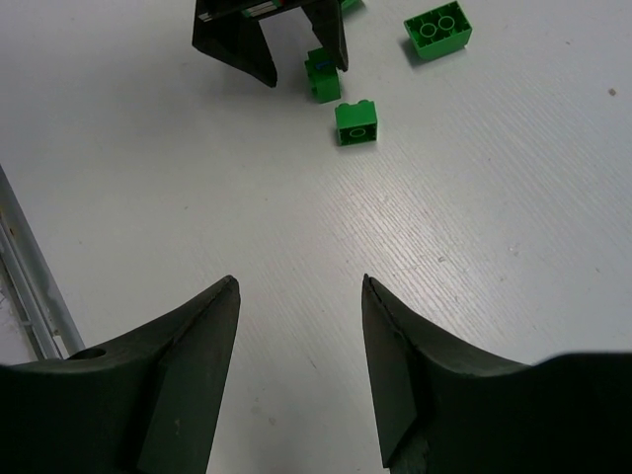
After swapping the green brick @ <439, 32> with the dark green lego @ <319, 64>, is the green brick @ <439, 32> on the left or right side of the dark green lego @ <319, 64>, as seen by the camera? left
Leave the leftmost of the two items and take the other. Which one gets taken, the green brick @ <439, 32> or the dark green lego @ <319, 64>? the green brick
